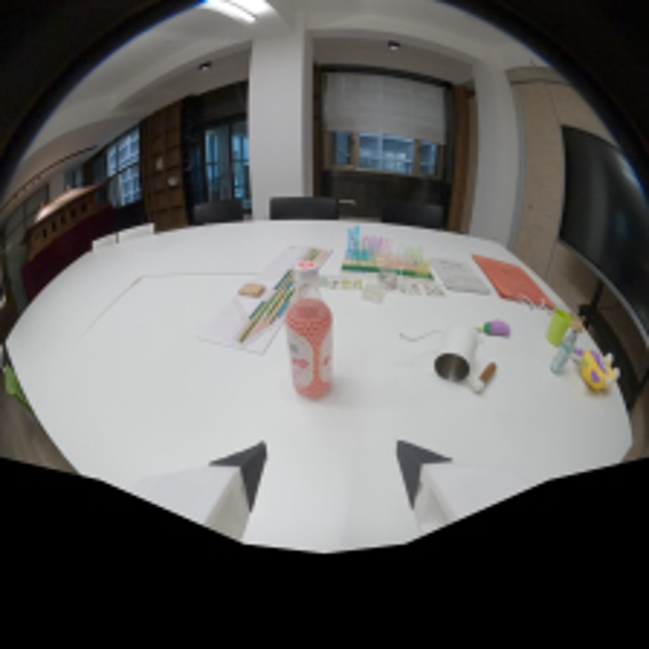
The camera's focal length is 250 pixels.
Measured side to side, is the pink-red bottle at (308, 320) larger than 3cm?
yes
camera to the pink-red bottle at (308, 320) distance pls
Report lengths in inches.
12.5in
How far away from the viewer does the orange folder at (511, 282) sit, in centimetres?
76.4cm
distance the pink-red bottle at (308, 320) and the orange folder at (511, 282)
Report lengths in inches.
34.5in
